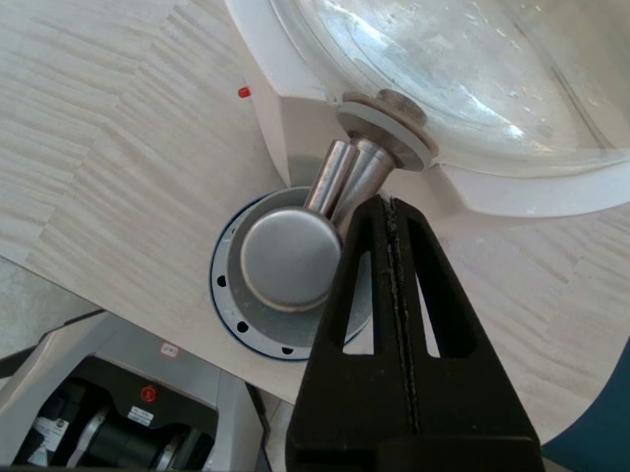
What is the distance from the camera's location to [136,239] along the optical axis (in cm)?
37.3

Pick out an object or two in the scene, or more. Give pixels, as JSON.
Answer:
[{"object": "cup", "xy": [235, 250]}]

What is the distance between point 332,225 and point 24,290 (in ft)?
4.028

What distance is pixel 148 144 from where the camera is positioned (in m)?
0.376

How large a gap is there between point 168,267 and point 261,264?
0.279 m

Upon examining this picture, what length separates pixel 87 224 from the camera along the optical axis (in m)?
0.373

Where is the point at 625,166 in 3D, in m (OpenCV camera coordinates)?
(0.099, -0.022, 0.142)

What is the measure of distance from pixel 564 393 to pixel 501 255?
0.127m

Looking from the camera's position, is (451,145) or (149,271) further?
(149,271)

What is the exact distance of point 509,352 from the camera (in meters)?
0.373

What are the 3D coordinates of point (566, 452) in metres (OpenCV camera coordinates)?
(0.378, 0.326, 0.673)

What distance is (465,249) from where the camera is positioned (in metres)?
0.377

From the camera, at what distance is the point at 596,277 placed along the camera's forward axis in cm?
37.6

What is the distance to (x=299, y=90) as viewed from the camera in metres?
0.137

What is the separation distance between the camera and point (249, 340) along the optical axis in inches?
12.76

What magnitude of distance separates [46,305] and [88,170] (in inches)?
35.45

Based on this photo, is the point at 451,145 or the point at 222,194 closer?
the point at 451,145

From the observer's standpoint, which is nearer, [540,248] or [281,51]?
[281,51]
